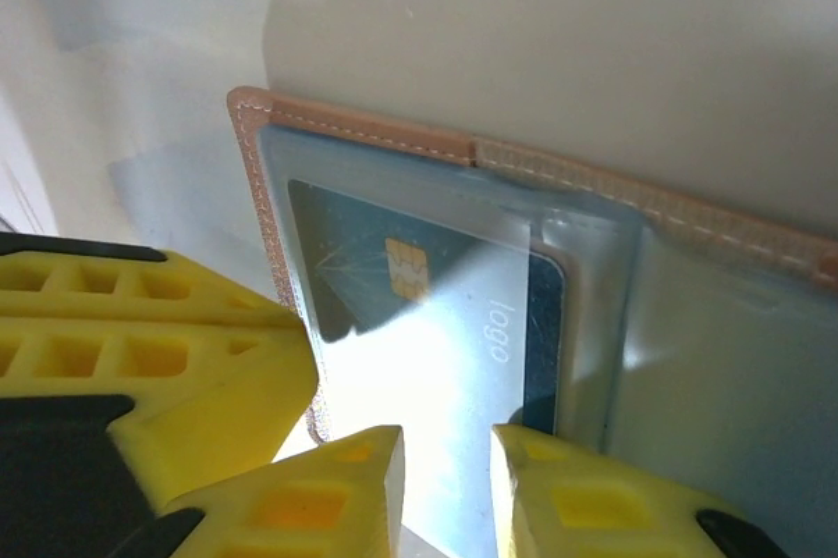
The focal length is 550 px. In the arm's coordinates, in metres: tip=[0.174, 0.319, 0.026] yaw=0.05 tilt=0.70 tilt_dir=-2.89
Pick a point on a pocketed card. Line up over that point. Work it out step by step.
Pocketed card: at (432, 326)
Spot straight below the gripper: (475, 425)
Error right in the image ≈ -0.010 m
Error up in the image ≈ 0.018 m
Image right, in the arm's axes = (cos(yaw), sin(yaw)) = (cos(0.05), sin(0.05)) = (0.999, 0.050)
Image up, in the arm's axes = (-sin(yaw), cos(yaw)) = (-0.050, 0.999)
Move = error right × image right + error up × image up = -0.010 × (0.999, 0.050) + 0.018 × (-0.050, 0.999) = (-0.011, 0.017) m
Target = tip + move = (0.174, 0.319) + (-0.011, 0.017) = (0.163, 0.336) m
Length of the move = √((-0.011)² + 0.017²) = 0.02025 m
Lined up before the move (within 0.02 m)? 0.02025 ≥ 0.02, so no
